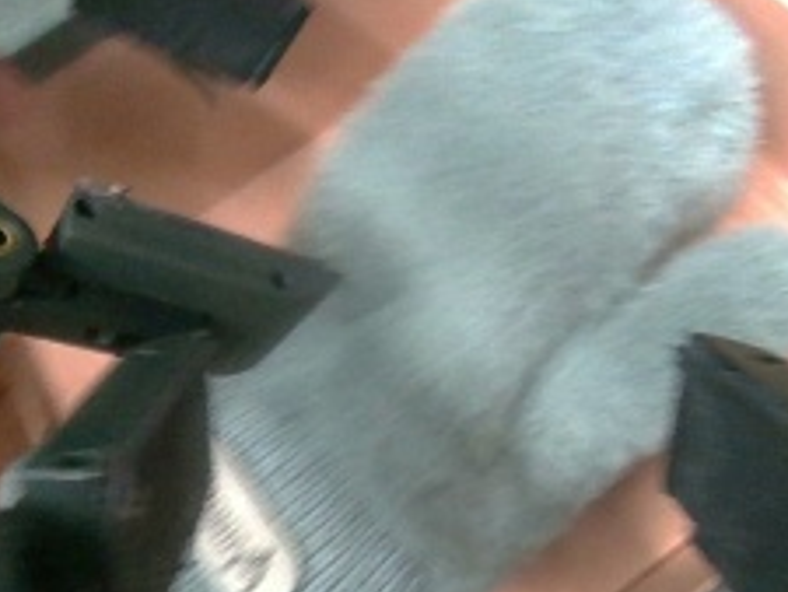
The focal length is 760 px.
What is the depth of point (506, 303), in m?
0.16
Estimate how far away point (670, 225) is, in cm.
17.3
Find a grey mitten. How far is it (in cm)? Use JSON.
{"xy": [464, 397], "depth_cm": 15.9}
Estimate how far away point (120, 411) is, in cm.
7.6
